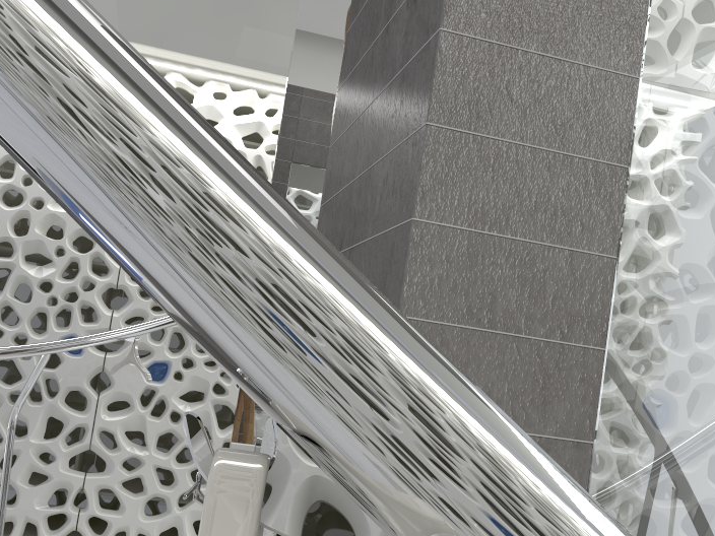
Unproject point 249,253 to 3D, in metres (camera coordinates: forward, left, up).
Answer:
(0.30, 0.04, 0.00)

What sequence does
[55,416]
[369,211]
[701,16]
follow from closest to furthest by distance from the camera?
[701,16]
[369,211]
[55,416]

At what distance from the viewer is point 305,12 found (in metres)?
3.72

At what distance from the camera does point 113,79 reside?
313 mm

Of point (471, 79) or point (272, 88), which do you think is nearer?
point (471, 79)

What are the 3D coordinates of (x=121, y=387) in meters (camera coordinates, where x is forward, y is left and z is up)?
(5.61, 1.46, -0.74)

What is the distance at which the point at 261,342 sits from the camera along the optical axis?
0.30m

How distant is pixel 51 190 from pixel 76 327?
551 cm

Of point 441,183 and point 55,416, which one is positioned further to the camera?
point 55,416

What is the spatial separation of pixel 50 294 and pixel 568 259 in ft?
15.8

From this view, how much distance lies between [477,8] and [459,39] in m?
0.05

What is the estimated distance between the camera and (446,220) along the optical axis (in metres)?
1.23

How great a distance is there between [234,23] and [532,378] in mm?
4698

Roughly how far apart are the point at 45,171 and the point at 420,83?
1.03m

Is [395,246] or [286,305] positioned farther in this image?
[395,246]

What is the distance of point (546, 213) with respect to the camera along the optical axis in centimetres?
126

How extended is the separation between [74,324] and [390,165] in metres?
4.57

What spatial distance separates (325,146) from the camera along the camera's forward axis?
12.1 ft

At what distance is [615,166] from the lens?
1.29 m

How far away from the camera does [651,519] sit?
1.27 metres

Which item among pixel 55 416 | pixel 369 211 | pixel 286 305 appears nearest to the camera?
pixel 286 305

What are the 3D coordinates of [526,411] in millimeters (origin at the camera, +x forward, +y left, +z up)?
(1235, -235, -199)

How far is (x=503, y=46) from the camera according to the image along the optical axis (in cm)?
127
